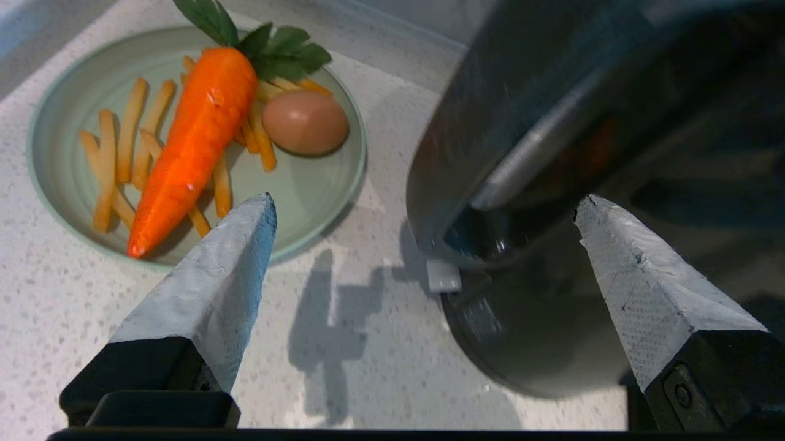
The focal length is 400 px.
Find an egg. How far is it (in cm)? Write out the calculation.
Pixel: (305, 122)
Endpoints: (263, 123), (348, 123)
Size in pixels = 348 - 263 = 85 px
Real size: about 5.9 cm
Depth = focal length * real size / size in pixels = 400 * 5.9 / 85 = 27.8 cm
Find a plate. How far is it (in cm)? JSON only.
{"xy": [61, 201], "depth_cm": 22.7}
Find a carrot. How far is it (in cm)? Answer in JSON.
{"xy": [195, 134], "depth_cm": 23.9}
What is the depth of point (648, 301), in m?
0.089
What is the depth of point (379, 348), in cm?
24.5
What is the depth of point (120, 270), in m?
0.235
